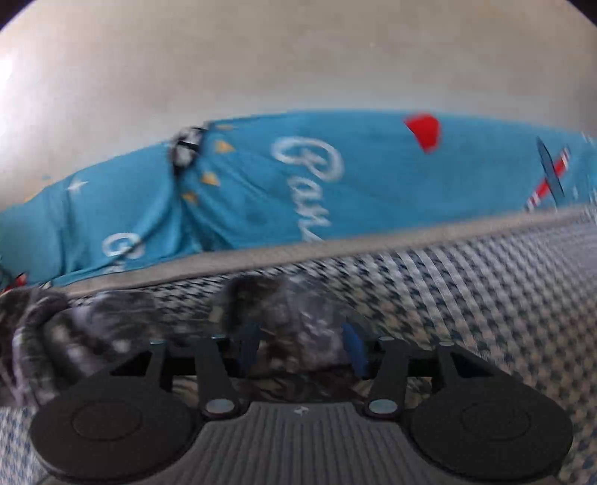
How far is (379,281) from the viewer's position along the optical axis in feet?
0.99

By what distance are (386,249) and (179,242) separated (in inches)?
10.56

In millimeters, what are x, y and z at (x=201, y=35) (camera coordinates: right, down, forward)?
(-147, -335, 297)

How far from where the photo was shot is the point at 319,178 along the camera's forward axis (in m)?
0.33

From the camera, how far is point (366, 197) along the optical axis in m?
0.34

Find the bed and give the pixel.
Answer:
(485,298)

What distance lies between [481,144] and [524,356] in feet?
0.96

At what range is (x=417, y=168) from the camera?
0.33 m

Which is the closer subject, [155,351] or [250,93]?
[155,351]

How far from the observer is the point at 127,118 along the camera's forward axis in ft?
1.15

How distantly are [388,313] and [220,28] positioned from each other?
0.45m

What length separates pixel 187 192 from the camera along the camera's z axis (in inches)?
12.74

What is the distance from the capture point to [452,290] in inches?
10.96

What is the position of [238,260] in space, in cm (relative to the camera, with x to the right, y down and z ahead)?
(-7.6, 0.2, 34.3)

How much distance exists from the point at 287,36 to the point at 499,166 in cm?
37.2

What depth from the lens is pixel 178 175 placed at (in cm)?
31.7

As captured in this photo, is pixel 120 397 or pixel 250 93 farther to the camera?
pixel 250 93

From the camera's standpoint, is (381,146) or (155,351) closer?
(155,351)
